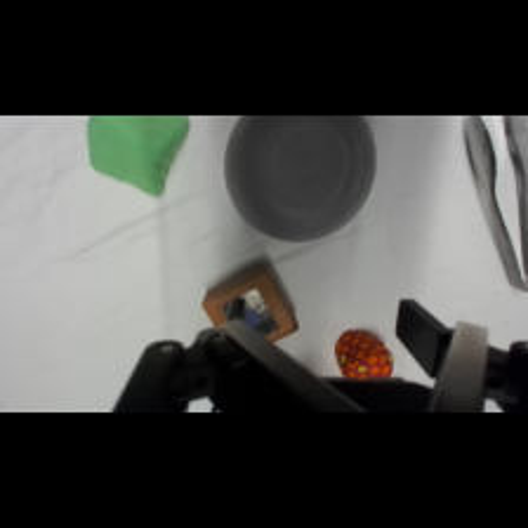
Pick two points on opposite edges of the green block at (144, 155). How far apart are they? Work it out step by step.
Physical span ≈ 9.0 cm
Opposite edges: (90, 155), (175, 155)
Span in pixels = 175 − 90 = 85 px
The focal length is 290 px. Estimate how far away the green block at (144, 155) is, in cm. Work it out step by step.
Distance = focal length × physical span / span in pixels = 290 × 9.0 / 85 = 30.7 cm
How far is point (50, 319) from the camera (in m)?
0.384
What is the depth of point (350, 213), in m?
0.310
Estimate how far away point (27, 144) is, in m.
0.328
